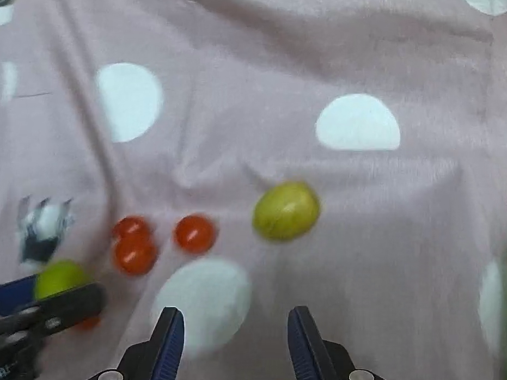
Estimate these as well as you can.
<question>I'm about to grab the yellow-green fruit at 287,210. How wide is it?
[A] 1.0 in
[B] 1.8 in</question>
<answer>[B]</answer>
